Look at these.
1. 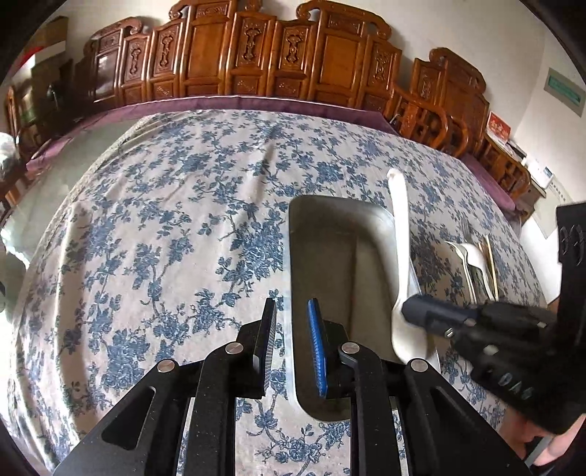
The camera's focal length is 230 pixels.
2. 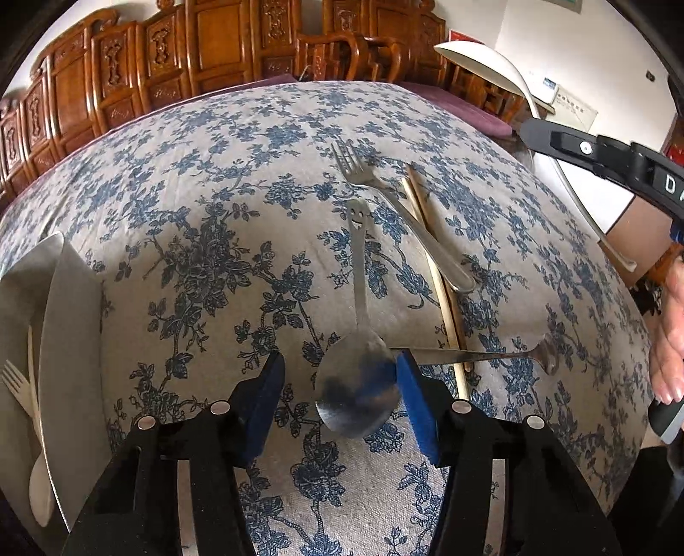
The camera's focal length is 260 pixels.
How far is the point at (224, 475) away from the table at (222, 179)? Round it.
23cm
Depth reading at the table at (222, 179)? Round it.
21cm
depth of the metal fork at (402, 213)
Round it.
19cm
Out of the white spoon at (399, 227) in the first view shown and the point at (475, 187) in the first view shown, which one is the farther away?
the point at (475, 187) in the first view shown
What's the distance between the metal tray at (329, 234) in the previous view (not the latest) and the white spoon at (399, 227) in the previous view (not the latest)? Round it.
13cm
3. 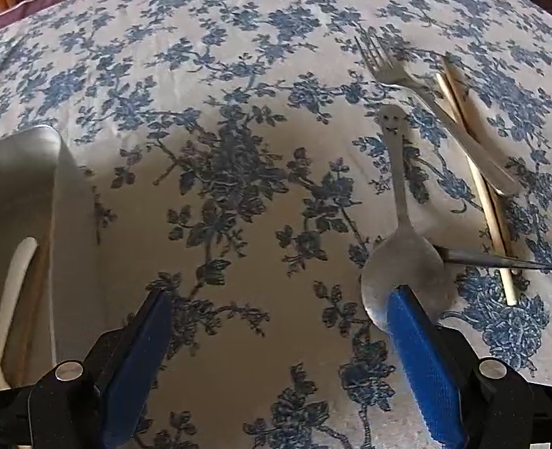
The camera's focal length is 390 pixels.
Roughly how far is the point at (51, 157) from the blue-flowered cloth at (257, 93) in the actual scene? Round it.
15cm
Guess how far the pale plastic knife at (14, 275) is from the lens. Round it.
19cm
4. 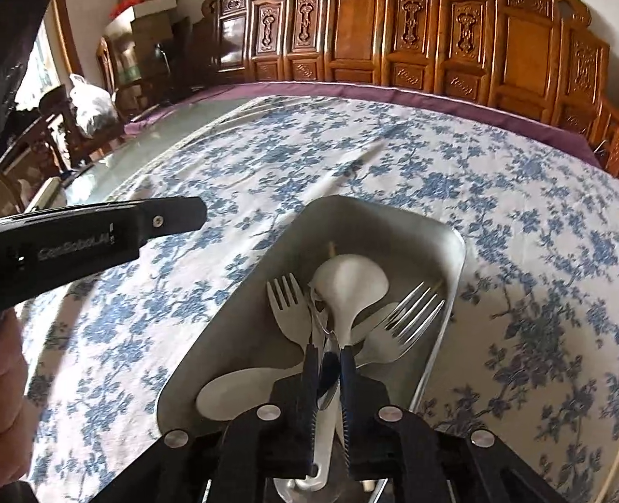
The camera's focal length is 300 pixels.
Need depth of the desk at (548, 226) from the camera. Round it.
26cm
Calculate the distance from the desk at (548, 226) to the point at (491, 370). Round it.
21cm
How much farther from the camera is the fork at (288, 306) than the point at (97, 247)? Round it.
14cm
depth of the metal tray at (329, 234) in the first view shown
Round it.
27cm
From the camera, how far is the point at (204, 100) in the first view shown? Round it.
85cm
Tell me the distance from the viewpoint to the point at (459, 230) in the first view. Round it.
34cm
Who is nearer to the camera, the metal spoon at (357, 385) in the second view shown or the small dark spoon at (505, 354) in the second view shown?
the metal spoon
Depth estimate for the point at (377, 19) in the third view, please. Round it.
34cm
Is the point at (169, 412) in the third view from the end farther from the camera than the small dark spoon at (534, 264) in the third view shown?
nope
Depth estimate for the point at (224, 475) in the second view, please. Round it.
5cm
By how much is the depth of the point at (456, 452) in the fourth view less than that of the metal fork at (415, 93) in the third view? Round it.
20cm
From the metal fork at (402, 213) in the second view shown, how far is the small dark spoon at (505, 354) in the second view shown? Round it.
12cm
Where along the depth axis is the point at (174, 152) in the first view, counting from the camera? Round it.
35cm
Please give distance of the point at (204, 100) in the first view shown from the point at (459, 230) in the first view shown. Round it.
113cm
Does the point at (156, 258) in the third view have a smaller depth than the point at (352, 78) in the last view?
yep
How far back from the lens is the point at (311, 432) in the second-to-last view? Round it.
15cm
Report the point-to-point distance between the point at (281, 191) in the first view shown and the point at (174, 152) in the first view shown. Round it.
23cm
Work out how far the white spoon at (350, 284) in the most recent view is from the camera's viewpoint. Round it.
19cm
